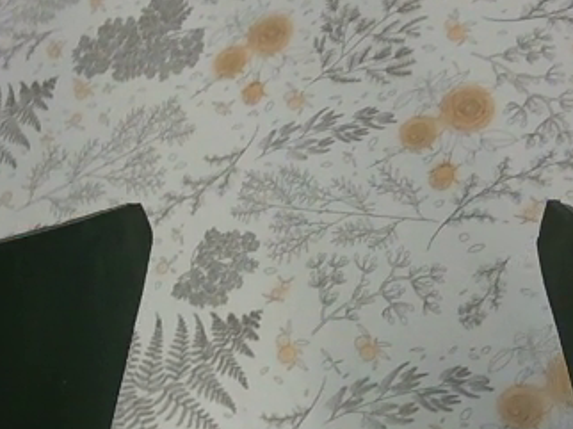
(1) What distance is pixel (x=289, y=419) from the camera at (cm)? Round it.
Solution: 49
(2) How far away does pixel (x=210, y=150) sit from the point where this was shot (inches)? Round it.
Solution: 22
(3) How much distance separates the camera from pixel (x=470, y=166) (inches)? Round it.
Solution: 19
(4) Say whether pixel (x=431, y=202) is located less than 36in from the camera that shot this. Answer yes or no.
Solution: Yes.
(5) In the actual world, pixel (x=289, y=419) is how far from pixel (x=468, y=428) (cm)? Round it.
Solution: 12
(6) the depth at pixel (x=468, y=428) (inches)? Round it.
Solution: 18
